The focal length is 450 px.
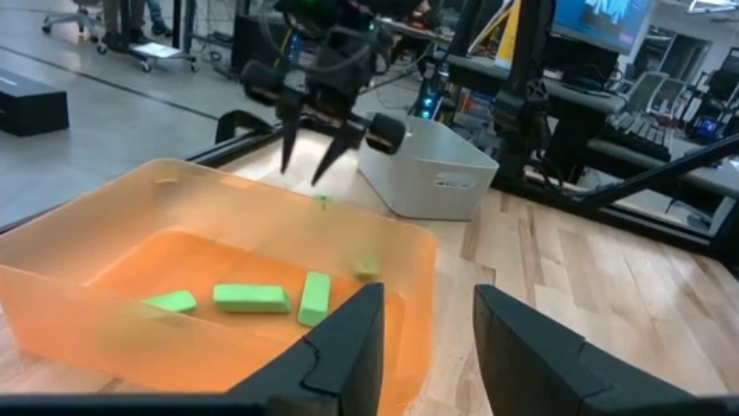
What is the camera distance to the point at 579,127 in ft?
2.907

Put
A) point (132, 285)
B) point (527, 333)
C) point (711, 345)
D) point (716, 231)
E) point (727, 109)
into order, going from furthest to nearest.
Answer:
point (727, 109)
point (716, 231)
point (711, 345)
point (132, 285)
point (527, 333)

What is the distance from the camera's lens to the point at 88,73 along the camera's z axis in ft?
9.081

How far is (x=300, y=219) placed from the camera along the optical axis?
0.380 meters

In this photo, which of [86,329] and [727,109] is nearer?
[86,329]

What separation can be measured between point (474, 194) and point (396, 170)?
9.7cm

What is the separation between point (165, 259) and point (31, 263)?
0.098 meters

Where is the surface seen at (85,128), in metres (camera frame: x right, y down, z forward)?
(-1.336, -0.372, 2.175)

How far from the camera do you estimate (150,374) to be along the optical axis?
251 mm

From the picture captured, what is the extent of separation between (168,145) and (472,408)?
2.243m

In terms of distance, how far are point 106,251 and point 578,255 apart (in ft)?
1.621

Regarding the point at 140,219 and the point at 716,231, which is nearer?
the point at 140,219

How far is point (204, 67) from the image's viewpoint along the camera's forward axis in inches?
135.30

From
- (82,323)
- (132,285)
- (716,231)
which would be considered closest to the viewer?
(82,323)

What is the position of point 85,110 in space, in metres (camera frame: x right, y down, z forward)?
(-1.441, -0.493, 2.348)

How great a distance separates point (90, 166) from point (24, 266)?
1910 mm

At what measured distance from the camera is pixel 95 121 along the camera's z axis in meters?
2.268

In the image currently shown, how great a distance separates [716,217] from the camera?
68.1 centimetres

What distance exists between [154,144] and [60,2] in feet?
7.333

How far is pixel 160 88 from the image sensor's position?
2.844 metres

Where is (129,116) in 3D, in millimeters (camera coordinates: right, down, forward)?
(-1250, -478, 2409)

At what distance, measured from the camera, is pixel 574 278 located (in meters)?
0.485
